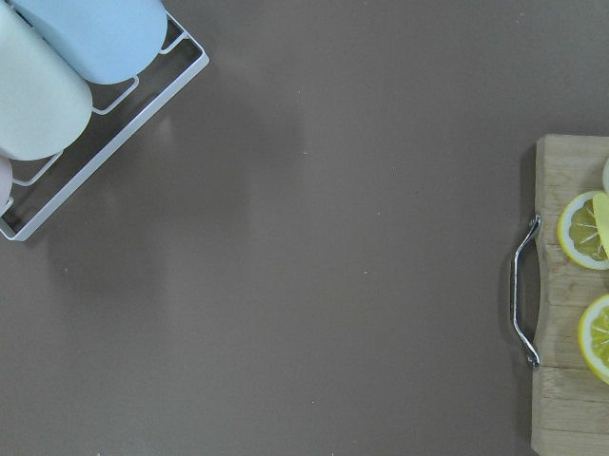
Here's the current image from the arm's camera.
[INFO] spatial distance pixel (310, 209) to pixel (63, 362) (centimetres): 24.0
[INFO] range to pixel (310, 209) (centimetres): 36.2
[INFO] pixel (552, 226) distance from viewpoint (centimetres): 33.1
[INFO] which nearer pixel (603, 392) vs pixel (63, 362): pixel (603, 392)
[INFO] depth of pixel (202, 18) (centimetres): 38.5
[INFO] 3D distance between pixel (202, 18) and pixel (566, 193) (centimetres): 33.0
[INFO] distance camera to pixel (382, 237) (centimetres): 35.5
